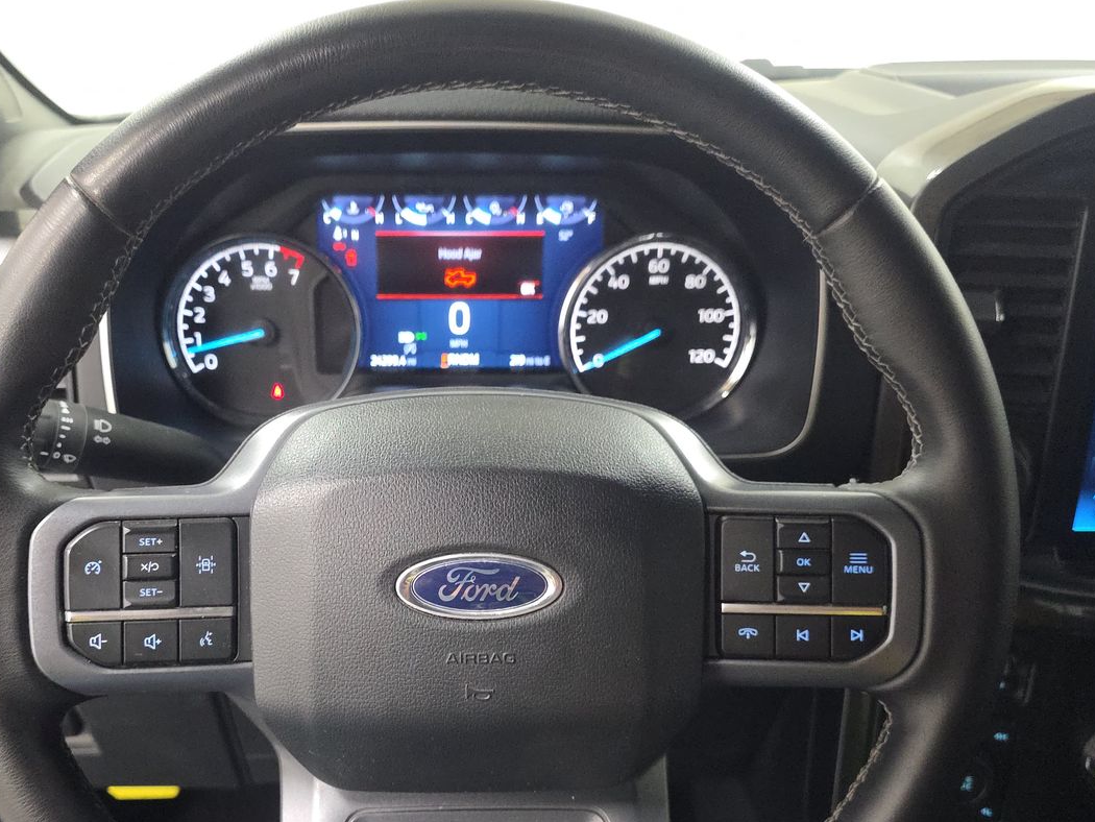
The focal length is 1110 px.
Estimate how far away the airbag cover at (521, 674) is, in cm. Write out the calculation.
Opposite edges: (251, 590), (705, 590)
Physical size ≈ 16.7 cm
Size in the image = 705 - 251 = 454 px
Distance = focal length * physical size / size in the image = 1110 * 16.7 / 454 = 40.8 cm
